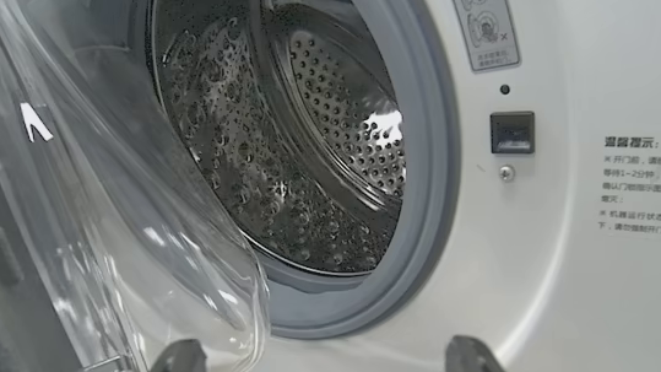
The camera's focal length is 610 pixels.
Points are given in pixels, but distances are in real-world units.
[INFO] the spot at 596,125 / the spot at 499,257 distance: 10.2 cm.
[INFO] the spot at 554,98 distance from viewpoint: 30.6 cm.
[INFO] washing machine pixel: 624,14
